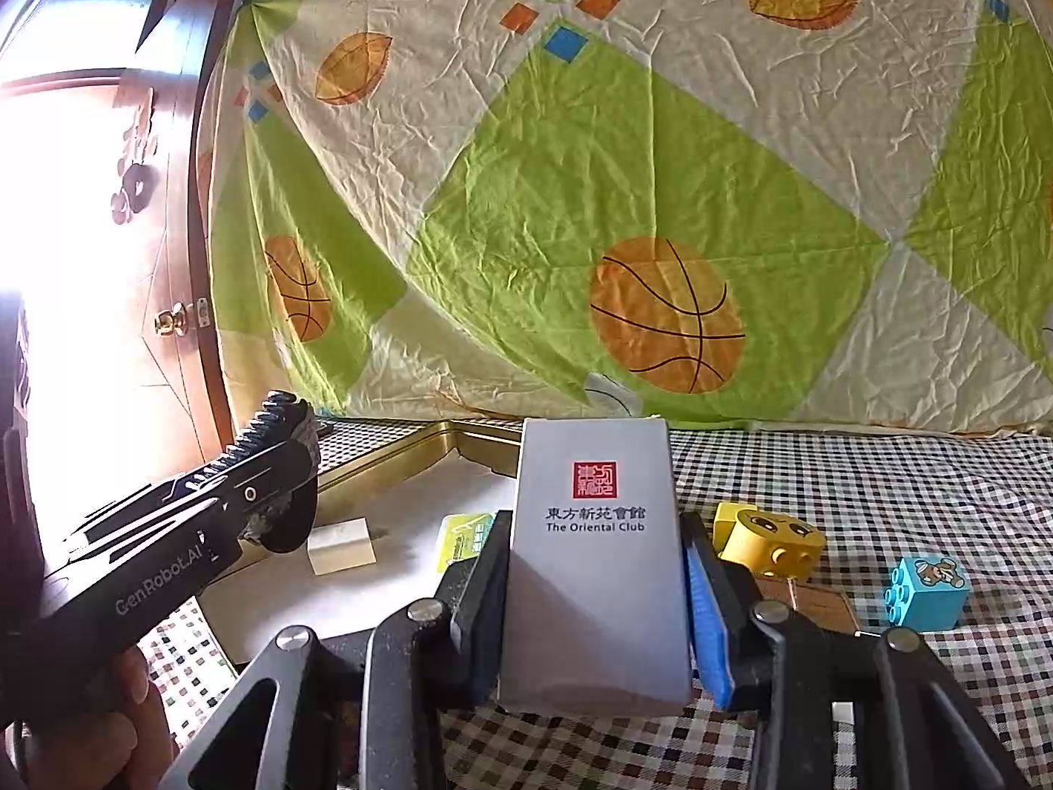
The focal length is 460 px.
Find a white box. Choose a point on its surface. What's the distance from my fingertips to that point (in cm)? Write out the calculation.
Where the fingertips would meet: pixel (598, 531), depth ≈ 12.9 cm
White box: pixel (595, 622), depth ≈ 9.0 cm
Ahead = object depth - fingertip depth = 9.0 - 12.9 = -3.9 cm
Right of the fingertips ≈ -0.1 cm
Down from the fingertips ≈ 1.0 cm
Distance = sqrt(ahead^2 + right^2 + down^2) = sqrt((-3.9)^2 + (-0.1)^2 + 1.0^2) = 4.0 cm
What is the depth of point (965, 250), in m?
0.33
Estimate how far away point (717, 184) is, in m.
0.39
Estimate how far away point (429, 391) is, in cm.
55.6
